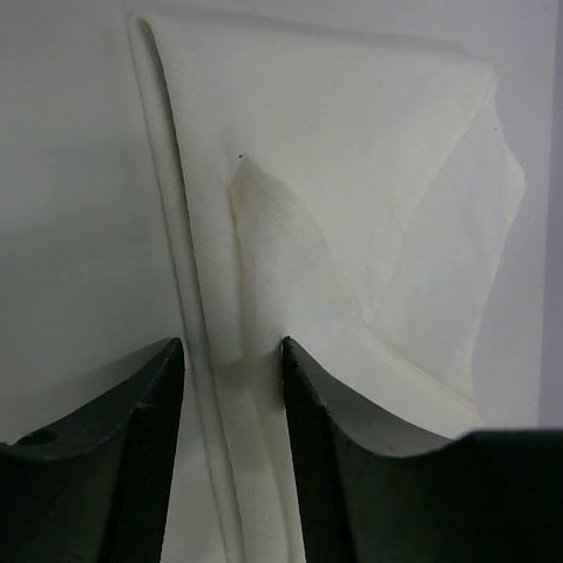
**fingertips to the plain white soft cloth napkin at x=343, y=184, forward component along the tool axis only?**
~7.7cm

**how far left or right do the fingers have to go to be in line with the plain white soft cloth napkin at x=343, y=184**
4.8cm right

